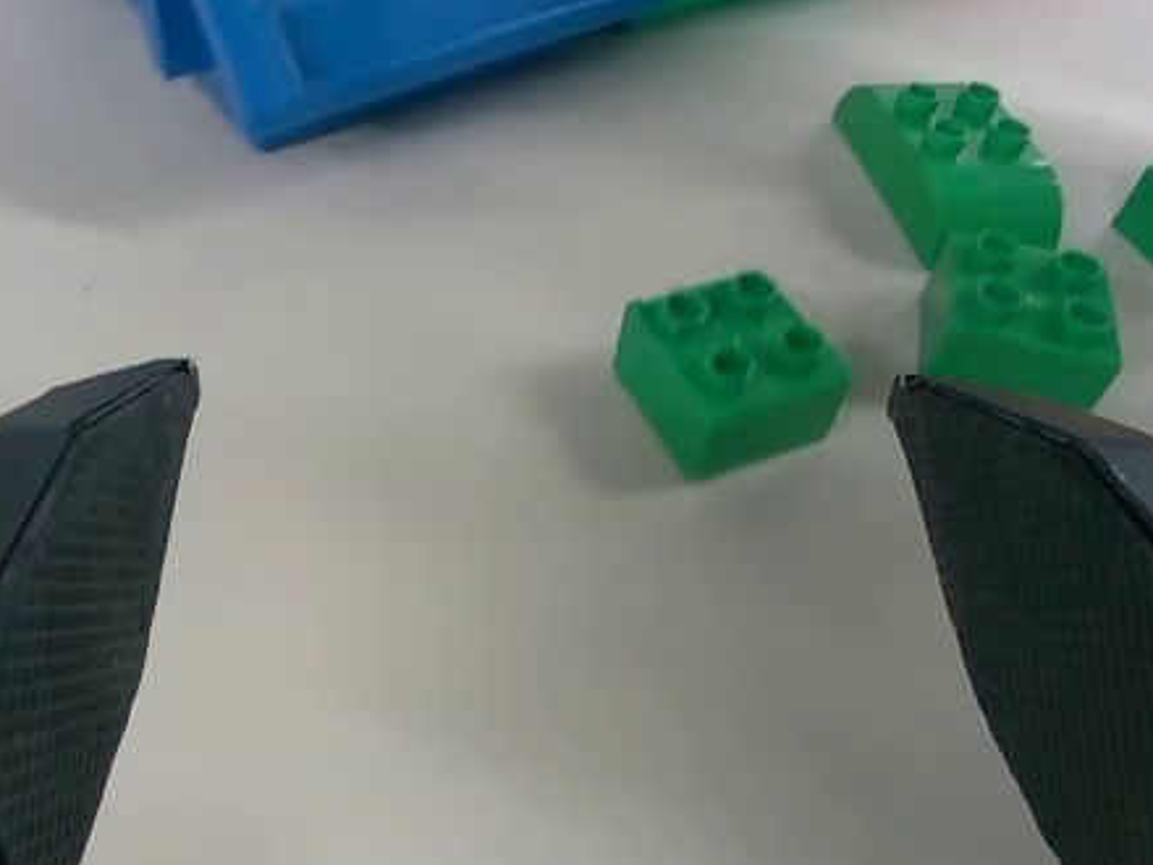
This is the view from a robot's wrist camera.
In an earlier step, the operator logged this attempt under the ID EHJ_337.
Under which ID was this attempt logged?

EHJ_337

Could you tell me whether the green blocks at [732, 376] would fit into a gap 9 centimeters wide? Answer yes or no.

yes

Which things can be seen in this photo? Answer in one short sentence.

Several green toy bricks, part of a blue plastic container and two dark gripper fingers are visible on or above a pale surface.

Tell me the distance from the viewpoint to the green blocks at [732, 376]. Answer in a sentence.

The green blocks at [732, 376] has a depth from the camera of 18.8 centimeters.

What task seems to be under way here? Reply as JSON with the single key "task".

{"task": "picking up green toy bricks"}

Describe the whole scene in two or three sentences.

Two dark, textured gripper fingers are open over a pale surface, with a green toy brick between them in the view. More green bricks lie to the right, one with a curved side and one cut off by the edge of the photo. Part of a blue plastic container shows at the top left.

